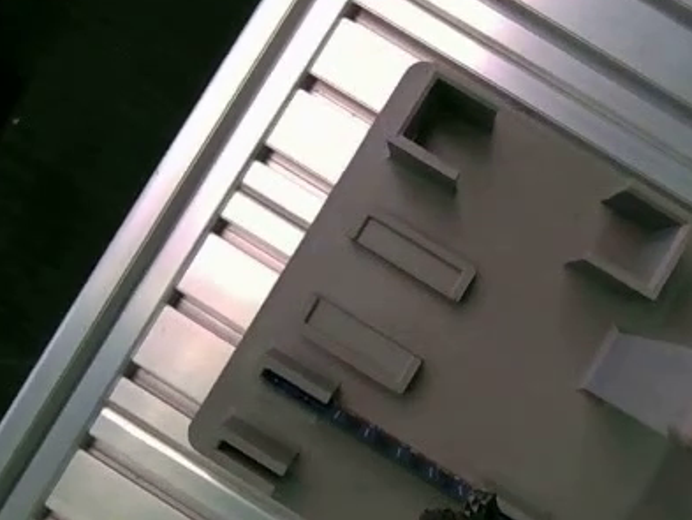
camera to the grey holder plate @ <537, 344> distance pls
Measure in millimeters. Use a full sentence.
Along the camera's viewing axis, the grey holder plate @ <537, 344> is 310 millimeters out.
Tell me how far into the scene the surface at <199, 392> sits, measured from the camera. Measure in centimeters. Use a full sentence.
The surface at <199, 392> sits 33.3 centimeters from the camera.
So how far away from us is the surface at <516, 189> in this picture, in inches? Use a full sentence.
Along the camera's viewing axis, the surface at <516, 189> is 12.4 inches out.
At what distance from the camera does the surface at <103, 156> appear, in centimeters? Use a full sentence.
The surface at <103, 156> is at a depth of 119.6 centimeters.
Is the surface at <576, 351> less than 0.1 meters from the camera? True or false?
False.
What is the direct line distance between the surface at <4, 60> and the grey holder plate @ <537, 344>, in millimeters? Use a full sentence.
Going straight from the surface at <4, 60> to the grey holder plate @ <537, 344> covers 1186 millimeters.
